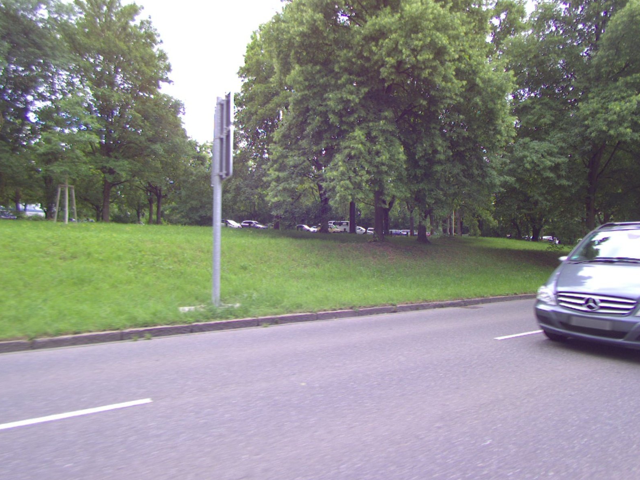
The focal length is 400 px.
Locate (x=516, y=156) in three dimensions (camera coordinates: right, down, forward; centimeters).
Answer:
(907, -373, 1885)

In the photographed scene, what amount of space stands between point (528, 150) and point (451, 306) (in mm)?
11399

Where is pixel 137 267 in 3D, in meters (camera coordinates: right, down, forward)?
(-4.92, 0.70, 10.57)

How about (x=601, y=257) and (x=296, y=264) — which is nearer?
(x=601, y=257)

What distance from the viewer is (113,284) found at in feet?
30.2

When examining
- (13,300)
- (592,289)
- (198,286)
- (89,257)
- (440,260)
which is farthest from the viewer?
(440,260)

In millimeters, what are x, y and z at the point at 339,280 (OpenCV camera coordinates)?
(578, 1185, 12238)

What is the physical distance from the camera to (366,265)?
14.4 m

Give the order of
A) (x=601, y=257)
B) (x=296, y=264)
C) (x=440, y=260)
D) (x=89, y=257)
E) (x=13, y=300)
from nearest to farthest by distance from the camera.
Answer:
(x=601, y=257) < (x=13, y=300) < (x=89, y=257) < (x=296, y=264) < (x=440, y=260)

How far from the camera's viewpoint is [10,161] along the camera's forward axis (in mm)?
26065

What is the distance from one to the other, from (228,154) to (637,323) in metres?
7.60

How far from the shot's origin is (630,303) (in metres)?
5.61

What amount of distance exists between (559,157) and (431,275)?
929 centimetres

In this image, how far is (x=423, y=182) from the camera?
1600 centimetres

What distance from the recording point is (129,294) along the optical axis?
27.8 ft

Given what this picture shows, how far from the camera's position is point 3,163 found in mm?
25789

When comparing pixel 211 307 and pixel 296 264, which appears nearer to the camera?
pixel 211 307

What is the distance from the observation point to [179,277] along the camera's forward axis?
33.4ft

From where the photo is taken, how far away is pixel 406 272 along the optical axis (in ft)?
47.3

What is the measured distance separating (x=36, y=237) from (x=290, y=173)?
892 cm

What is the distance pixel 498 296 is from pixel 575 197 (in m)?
11.6

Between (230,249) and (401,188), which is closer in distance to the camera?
(230,249)

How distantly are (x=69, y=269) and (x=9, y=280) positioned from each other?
123cm
